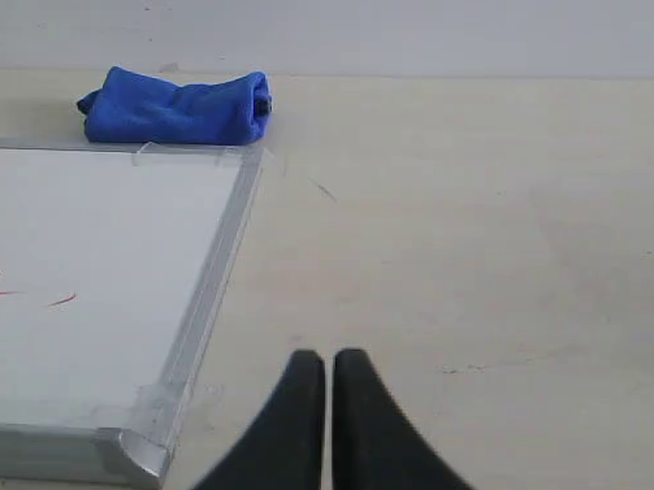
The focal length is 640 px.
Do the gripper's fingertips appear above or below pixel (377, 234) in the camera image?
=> below
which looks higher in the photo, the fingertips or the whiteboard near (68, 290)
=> the whiteboard near (68, 290)
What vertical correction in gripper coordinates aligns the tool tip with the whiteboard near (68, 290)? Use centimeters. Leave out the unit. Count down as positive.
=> 10.6
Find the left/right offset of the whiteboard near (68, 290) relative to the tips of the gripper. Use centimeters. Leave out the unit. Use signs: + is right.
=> -16.3
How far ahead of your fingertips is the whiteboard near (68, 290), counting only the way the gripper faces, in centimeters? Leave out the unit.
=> 25.9
